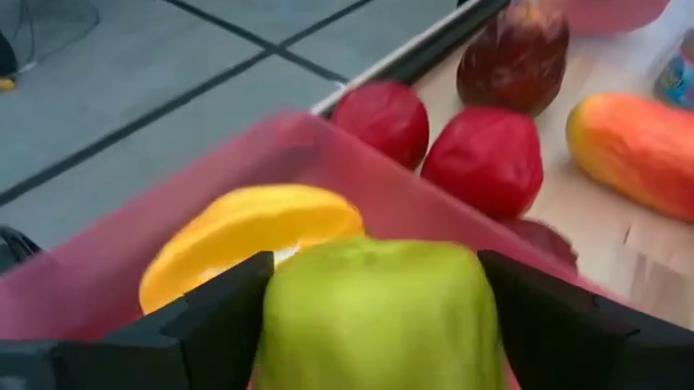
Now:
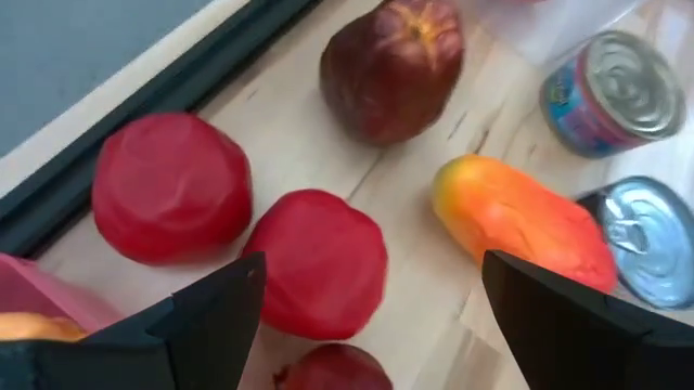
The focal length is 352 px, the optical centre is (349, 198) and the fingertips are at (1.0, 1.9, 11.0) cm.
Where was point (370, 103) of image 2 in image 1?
[500, 73]
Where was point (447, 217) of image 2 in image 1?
[585, 148]
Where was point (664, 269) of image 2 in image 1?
out of view
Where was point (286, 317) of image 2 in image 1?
[471, 172]
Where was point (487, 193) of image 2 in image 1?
[620, 111]
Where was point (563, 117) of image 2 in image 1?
[685, 95]
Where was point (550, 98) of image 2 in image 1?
[663, 85]
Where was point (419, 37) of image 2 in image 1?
[532, 17]
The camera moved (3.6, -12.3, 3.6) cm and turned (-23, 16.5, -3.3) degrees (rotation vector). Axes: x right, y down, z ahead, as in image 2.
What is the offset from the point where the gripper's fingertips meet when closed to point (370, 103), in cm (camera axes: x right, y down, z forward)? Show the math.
Same point in image 1: (500, 73)
Lens distortion: small
Corrected for the turn = (500, 73) rotated by (23, -16.5, 3.3) degrees = (424, -93)
Shift in y = -93 - 103 = -196 px
Pixels from centre = -93 - 198 = -291 px
Depth = (focal length * move down - pixels from centre * move ahead) / shift = (352 * (-12.3) - (-291) * 3.6) / (-196) = (-4329.6 - (-1047.6)) / (-196) = -3282 / (-196) = 16.7 cm
Right of the camera = (x - centre x) * depth / focal length = (370 - 349) * 16.7 / 352 = 1.0 cm
Down from the camera = (y - centre y) * depth / focal length = (103 - 198) * 16.7 / 352 = -4.5 cm
Offset = (right, down, depth) - fingertips = (1.0, -4.5, 16.7) - (1.0, 1.9, 11.0) = (0.0, -6.4, 5.7) cm
Is that point where the fingertips would close? no
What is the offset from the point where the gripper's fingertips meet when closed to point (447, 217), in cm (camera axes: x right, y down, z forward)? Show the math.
Same point in image 1: (585, 148)
Lens distortion: small
Corrected for the turn = (585, 148) rotated by (23, -16.5, 3.3) degrees = (485, 17)
Shift in y = 17 - 217 = -200 px
Pixels from centre = 17 - 198 = -181 px
Depth = (focal length * move down - pixels from centre * move ahead) / shift = (352 * (-12.3) - (-181) * 3.6) / (-200) = (-4329.6 - (-651.6)) / (-200) = -3678 / (-200) = 18.4 cm
Right of the camera = (x - centre x) * depth / focal length = (447 - 349) * 18.4 / 352 = 5.1 cm
Down from the camera = (y - centre y) * depth / focal length = (217 - 198) * 18.4 / 352 = 1.0 cm
Offset = (right, down, depth) - fingertips = (5.1, 1.0, 18.4) - (1.0, 1.9, 11.0) = (4.1, -0.9, 7.4) cm
Is that point where the fingertips would close? no
